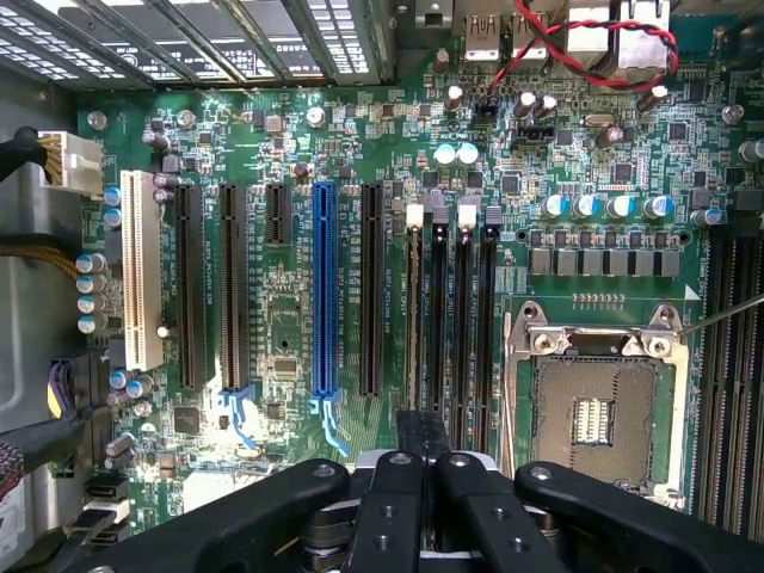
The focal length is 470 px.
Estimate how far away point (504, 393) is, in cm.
20.1
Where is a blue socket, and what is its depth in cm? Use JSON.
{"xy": [320, 294], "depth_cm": 19.9}
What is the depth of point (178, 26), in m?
0.15
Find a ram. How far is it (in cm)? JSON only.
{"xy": [414, 339], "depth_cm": 20.1}
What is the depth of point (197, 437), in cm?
21.7
